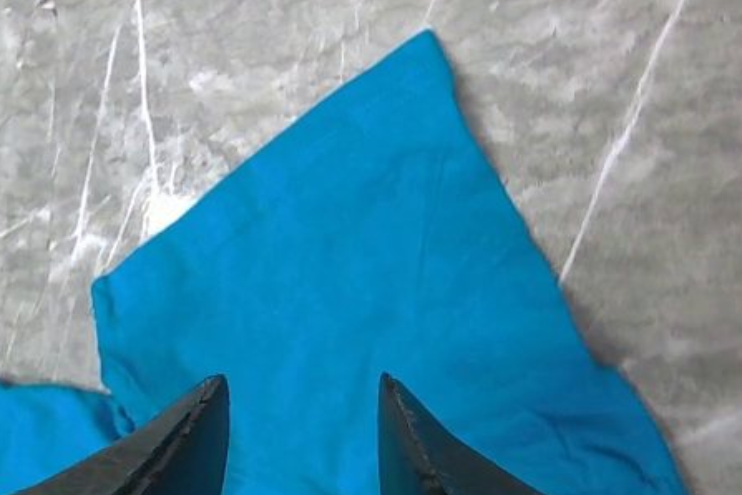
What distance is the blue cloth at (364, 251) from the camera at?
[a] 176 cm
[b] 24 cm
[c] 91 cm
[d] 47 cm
b
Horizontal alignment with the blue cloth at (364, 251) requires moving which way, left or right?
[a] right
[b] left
a
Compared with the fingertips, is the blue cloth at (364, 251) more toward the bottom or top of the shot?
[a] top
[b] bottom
a
